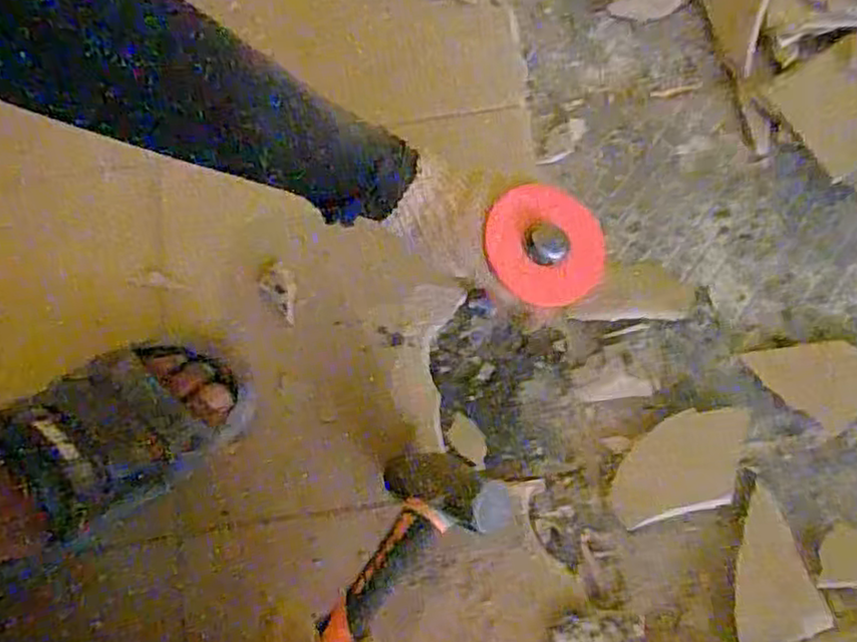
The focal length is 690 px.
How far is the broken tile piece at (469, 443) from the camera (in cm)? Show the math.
Edge pixels: (448, 427), (487, 453)
Physical size ≈ 3.8 cm
Size in pixels = √((487 − 448)² + (453 − 427)²) = 47 px
Depth = focal length × physical size / size in pixels = 690 × 3.8 / 47 = 55.8 cm
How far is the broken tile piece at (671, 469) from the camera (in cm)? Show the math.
Edge pixels: (611, 483), (747, 447)
Physical size ≈ 11.0 cm
Size in pixels = √((747 − 611)² + (483 − 447)²) = 141 px
Depth = focal length × physical size / size in pixels = 690 × 11.0 / 141 = 53.8 cm
